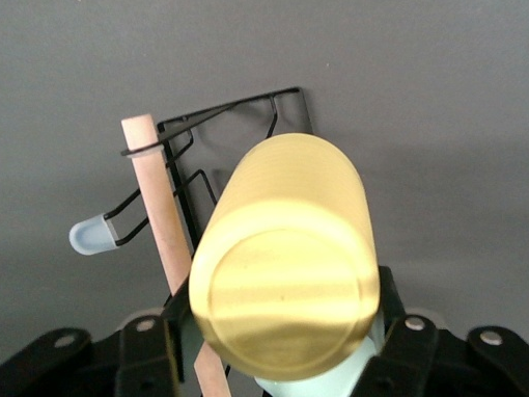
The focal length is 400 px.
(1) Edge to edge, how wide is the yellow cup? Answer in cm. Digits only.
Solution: 5.9
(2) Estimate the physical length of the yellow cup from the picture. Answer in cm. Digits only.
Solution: 9.4
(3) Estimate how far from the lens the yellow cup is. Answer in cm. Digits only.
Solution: 12.5
